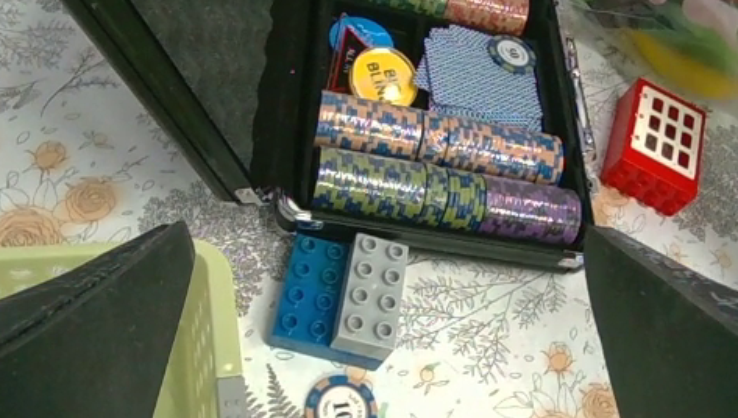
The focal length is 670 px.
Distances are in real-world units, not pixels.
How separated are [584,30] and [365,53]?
24.3 centimetres

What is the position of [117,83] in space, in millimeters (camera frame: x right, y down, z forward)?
(-165, -83, 441)

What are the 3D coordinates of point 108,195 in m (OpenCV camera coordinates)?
(-0.153, -0.008, 0.402)

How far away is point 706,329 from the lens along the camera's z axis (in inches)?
3.62

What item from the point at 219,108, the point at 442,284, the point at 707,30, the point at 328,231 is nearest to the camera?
the point at 219,108

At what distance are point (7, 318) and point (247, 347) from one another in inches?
11.59

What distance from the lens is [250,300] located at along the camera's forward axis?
1.293 ft

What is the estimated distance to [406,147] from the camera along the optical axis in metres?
0.428

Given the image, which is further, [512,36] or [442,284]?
[512,36]

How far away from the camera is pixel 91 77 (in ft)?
1.437

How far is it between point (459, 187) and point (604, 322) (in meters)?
0.279

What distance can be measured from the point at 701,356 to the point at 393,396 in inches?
12.14

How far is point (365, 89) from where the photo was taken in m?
0.465

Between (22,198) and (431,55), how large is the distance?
28.5 cm

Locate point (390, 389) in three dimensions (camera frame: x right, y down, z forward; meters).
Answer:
(0.013, 0.102, 0.390)

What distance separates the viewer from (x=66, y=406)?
0.098m

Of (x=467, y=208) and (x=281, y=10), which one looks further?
(x=281, y=10)

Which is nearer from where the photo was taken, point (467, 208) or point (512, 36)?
point (467, 208)

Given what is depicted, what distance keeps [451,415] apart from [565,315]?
10.9 centimetres

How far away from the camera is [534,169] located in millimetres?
447

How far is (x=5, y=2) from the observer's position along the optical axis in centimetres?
44.9

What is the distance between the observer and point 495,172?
0.444m

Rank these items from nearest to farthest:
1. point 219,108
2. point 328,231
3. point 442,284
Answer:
point 219,108, point 328,231, point 442,284
